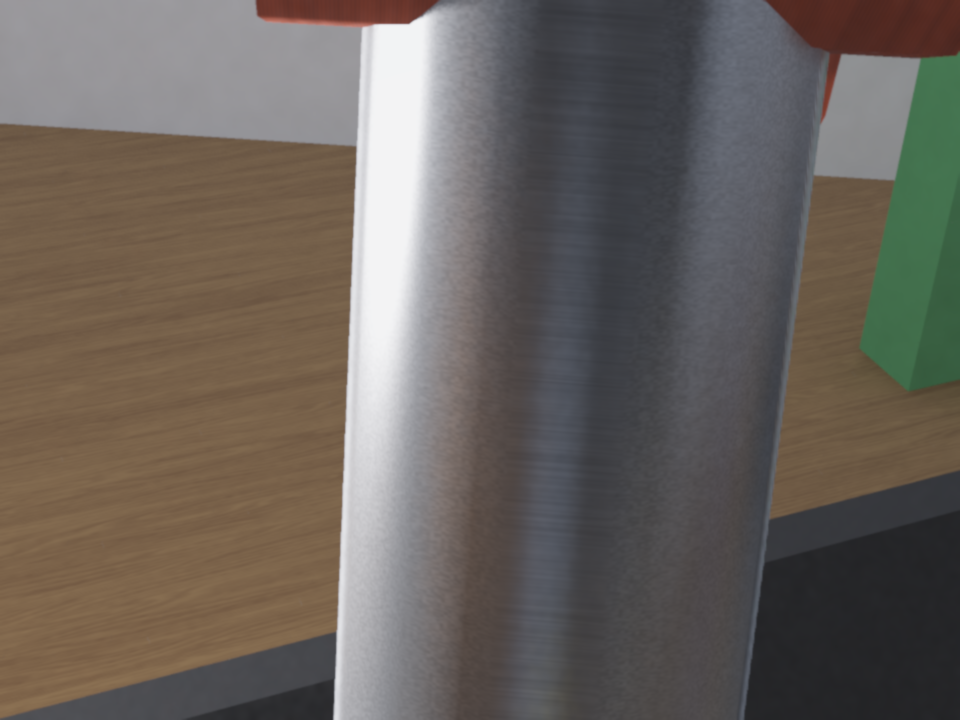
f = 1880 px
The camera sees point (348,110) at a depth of 3.041 meters.
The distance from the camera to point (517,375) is 0.320 meters.
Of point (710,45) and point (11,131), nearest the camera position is point (710,45).
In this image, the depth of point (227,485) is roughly 2.287 meters.
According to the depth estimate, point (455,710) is 0.347 meters from the camera.
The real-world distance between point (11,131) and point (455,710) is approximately 2.825 meters.
